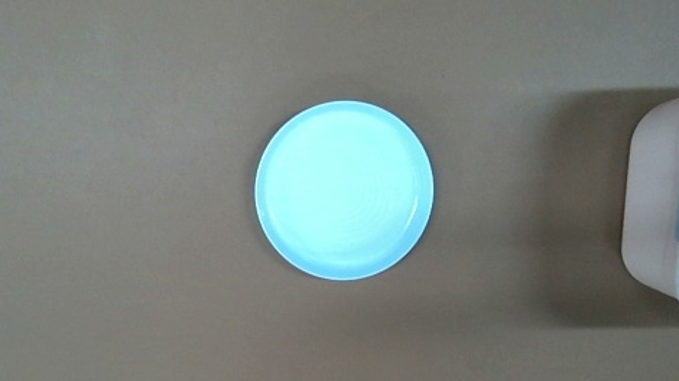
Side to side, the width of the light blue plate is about 18.5 cm.
